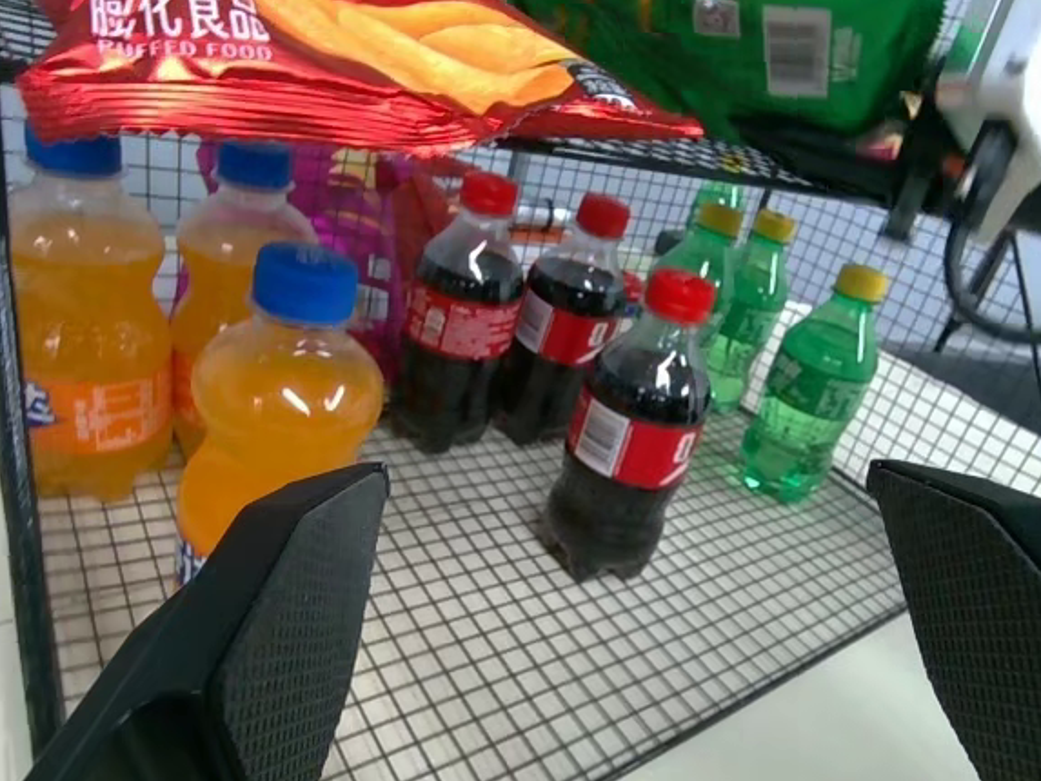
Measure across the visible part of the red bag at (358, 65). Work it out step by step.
True size ~ 12.3 cm
Opposite edges: (28, 65), (593, 65)
Size in pixels = 593 - 28 = 565 px
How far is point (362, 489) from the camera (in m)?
0.091
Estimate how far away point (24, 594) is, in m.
0.123
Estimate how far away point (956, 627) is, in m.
0.081
